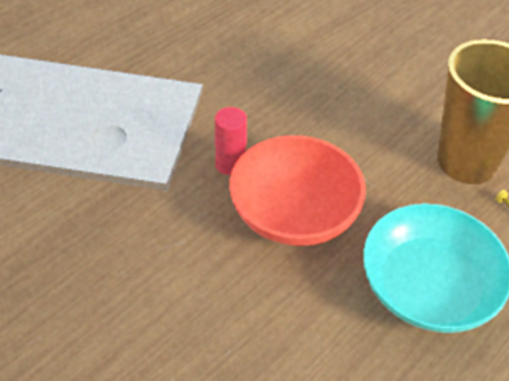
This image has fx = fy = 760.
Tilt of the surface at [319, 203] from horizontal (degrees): 1
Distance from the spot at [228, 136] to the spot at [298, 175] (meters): 0.063
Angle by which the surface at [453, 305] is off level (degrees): 0
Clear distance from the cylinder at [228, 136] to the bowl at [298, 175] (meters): 0.007
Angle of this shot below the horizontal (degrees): 50
